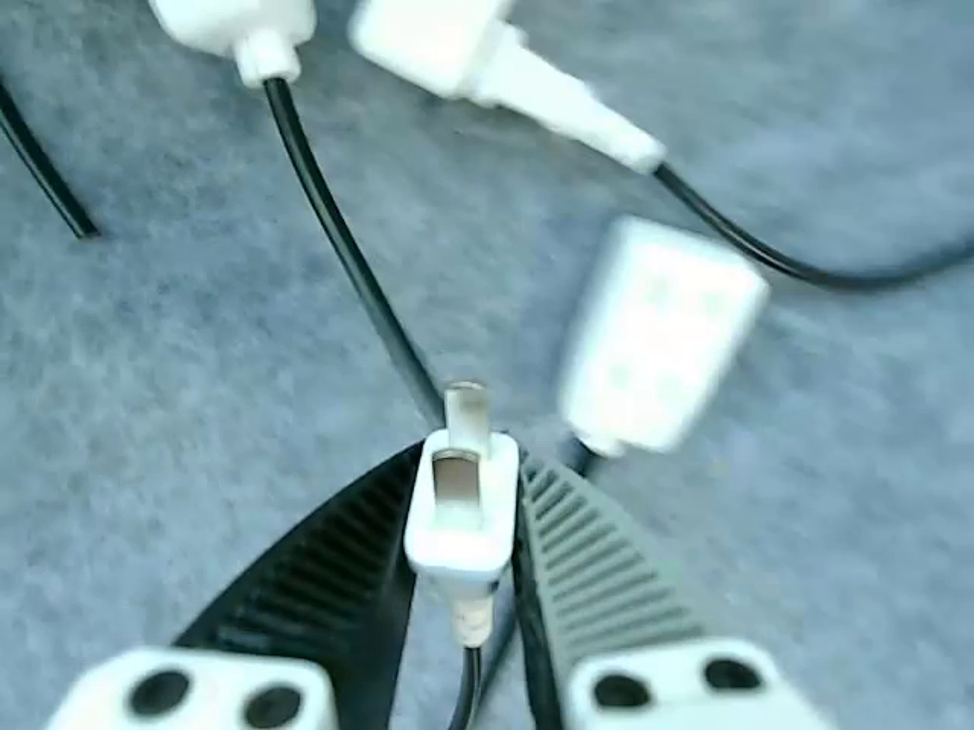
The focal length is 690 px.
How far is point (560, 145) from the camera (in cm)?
14.8
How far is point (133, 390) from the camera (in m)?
0.176
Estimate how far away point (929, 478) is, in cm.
18.3
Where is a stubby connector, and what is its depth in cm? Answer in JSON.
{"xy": [236, 23], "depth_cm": 11.7}
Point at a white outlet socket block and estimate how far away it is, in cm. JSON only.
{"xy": [658, 336], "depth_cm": 14.6}
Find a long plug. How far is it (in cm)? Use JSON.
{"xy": [487, 69], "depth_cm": 11.8}
